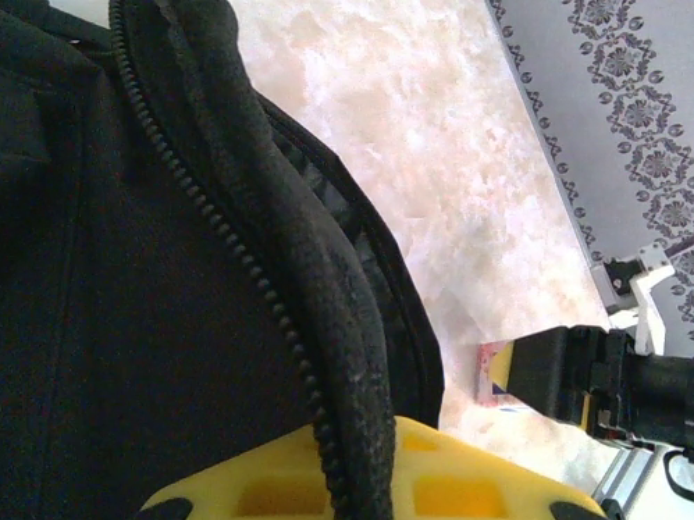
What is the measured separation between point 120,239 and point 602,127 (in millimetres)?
549

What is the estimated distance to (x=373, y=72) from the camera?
1.444 ft

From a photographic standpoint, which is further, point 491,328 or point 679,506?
point 679,506

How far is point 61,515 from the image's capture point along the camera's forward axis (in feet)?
0.744

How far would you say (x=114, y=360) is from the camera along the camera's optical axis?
24.9 cm

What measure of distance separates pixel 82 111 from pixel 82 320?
103 millimetres

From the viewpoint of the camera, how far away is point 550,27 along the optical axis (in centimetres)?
60.8

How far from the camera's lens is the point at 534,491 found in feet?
0.217

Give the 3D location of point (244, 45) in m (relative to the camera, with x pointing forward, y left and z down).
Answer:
(0.369, 0.070, -0.146)

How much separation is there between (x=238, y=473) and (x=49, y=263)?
22.0cm

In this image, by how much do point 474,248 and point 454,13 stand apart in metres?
0.235

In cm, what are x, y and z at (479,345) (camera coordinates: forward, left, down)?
(46.0, -11.1, 7.2)

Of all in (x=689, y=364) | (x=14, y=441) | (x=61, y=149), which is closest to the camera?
(x=14, y=441)

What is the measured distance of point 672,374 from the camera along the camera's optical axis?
1.078ft

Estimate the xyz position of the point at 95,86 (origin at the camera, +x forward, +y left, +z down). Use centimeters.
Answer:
(27.4, 12.6, -8.7)

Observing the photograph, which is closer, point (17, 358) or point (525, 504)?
point (525, 504)

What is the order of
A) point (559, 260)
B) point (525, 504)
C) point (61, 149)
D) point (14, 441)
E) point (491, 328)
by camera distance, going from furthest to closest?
point (559, 260)
point (491, 328)
point (61, 149)
point (14, 441)
point (525, 504)

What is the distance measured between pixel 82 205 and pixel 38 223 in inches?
0.81

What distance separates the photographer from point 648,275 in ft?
1.206

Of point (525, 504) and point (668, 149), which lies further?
point (668, 149)

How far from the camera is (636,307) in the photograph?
0.365 meters

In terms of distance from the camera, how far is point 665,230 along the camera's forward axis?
60.6cm

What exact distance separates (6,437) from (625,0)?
63.1 cm
